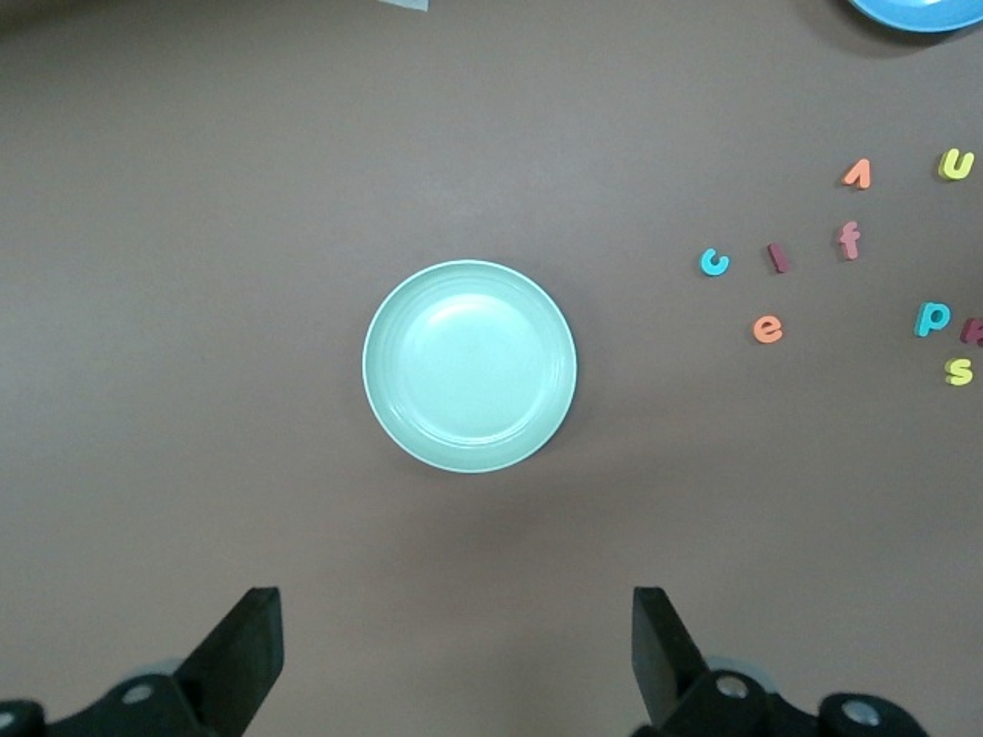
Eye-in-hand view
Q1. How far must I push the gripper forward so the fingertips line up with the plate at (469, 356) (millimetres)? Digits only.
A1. 407

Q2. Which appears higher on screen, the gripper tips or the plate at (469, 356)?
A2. the plate at (469, 356)

